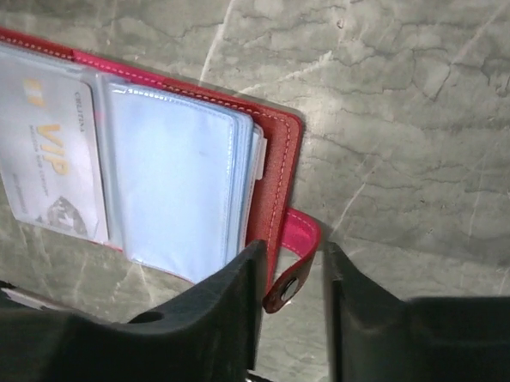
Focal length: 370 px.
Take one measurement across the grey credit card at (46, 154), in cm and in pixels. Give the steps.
True span ≈ 9.3 cm
Opposite edges: (24, 51), (64, 233)
Span in pixels = √((64 − 24)² + (233 − 51)²) = 186 px
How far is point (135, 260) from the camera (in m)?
0.196
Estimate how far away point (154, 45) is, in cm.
14.4
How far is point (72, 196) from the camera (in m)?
0.185
